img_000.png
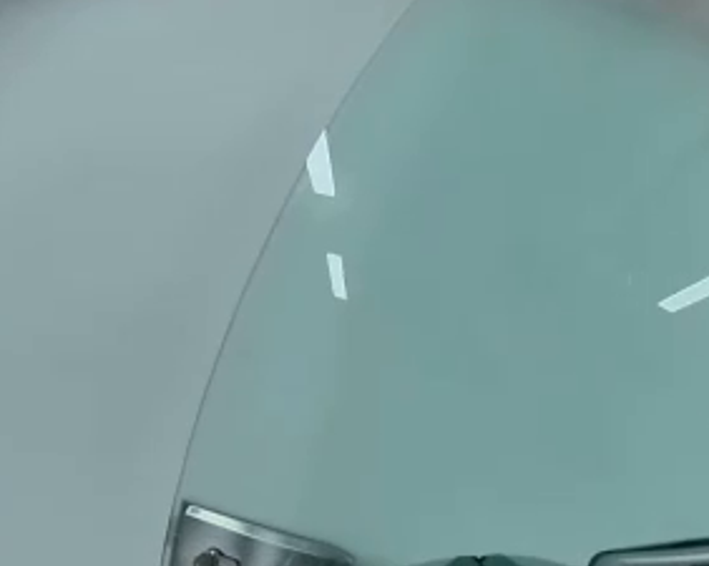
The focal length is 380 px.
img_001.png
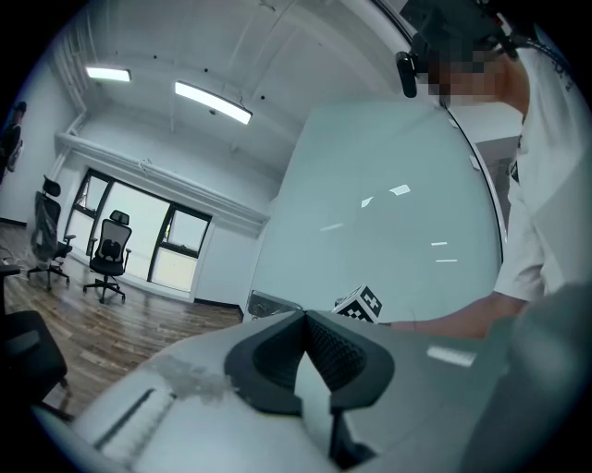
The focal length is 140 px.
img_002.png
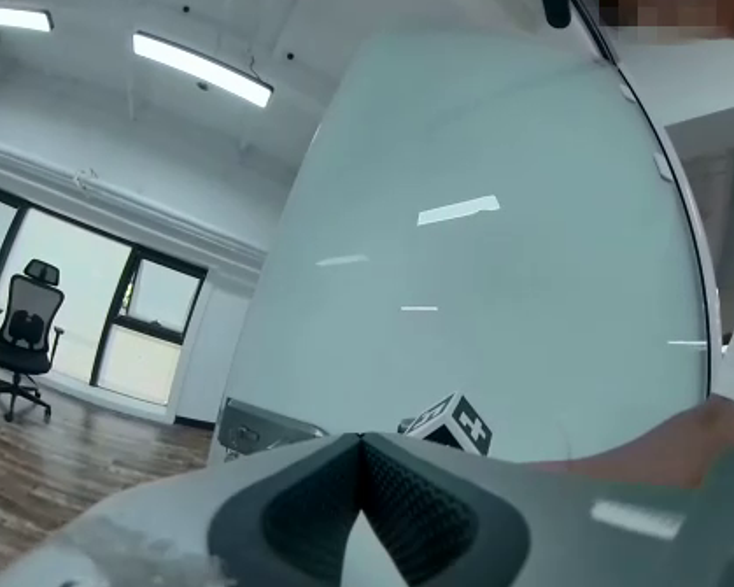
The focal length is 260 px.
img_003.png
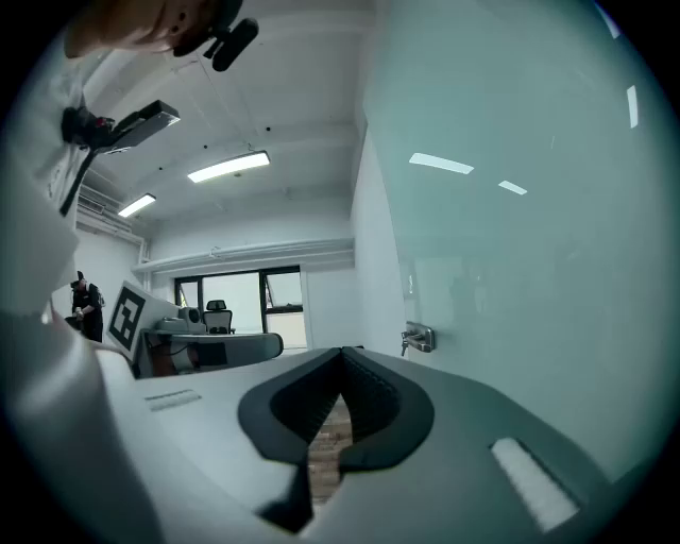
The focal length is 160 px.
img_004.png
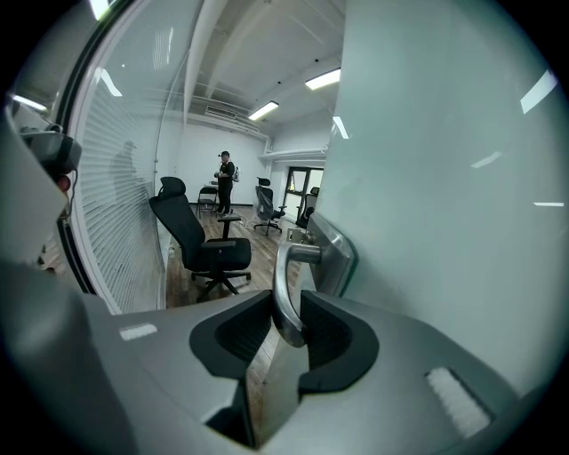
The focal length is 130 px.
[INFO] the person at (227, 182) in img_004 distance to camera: 2933 millimeters
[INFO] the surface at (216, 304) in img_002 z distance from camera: 2435 millimeters
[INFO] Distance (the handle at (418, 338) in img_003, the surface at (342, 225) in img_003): 2479 millimeters
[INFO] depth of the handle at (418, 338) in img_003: 473 millimeters
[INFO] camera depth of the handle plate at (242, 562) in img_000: 294 millimeters
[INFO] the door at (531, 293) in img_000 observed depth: 383 millimeters
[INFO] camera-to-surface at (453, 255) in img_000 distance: 409 millimeters
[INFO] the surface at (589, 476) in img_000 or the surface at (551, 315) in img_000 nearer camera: The surface at (589, 476) in img_000
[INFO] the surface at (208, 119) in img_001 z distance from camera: 1754 millimeters
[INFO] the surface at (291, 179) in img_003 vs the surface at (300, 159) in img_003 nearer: The surface at (300, 159) in img_003
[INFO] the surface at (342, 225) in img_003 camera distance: 2740 millimeters
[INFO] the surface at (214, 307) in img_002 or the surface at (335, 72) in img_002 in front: The surface at (335, 72) in img_002
